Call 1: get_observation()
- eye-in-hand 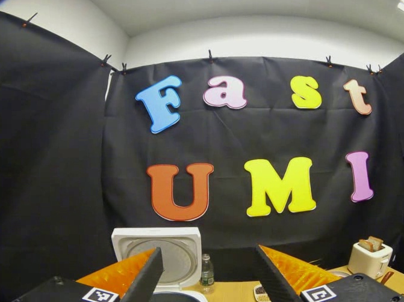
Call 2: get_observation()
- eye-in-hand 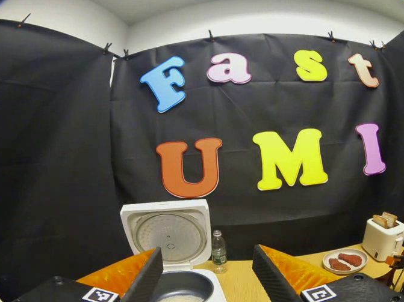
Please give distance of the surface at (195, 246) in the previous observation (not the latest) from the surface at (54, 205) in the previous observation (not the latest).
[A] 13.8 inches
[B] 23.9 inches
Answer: [B]
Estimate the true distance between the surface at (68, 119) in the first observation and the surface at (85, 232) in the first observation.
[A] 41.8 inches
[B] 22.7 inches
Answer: [B]
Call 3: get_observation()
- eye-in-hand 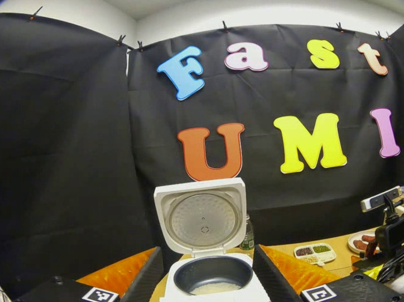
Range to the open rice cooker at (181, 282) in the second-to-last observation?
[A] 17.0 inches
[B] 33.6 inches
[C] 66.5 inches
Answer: [A]
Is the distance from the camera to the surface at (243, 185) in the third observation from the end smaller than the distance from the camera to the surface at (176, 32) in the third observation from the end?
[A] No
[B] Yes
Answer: [B]
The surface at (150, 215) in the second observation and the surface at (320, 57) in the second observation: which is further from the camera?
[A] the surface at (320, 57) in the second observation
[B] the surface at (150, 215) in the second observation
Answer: [A]
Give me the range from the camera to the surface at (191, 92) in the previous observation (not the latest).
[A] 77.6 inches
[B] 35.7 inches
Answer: [B]
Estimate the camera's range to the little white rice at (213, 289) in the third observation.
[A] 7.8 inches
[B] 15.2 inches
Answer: [B]
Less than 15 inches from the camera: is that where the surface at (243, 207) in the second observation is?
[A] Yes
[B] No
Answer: [B]
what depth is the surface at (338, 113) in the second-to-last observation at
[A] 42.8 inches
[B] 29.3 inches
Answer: [B]
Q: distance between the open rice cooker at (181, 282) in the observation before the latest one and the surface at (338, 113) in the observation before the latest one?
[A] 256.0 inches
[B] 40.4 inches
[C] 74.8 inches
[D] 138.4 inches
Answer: [B]
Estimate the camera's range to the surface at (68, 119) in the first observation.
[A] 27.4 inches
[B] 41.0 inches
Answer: [A]
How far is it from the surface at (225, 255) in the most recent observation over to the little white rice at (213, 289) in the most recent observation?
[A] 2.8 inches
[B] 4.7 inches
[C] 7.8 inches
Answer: [B]
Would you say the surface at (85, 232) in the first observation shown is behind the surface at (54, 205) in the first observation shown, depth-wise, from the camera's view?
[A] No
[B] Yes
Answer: [B]
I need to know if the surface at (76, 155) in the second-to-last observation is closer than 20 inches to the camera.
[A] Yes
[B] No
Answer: [B]
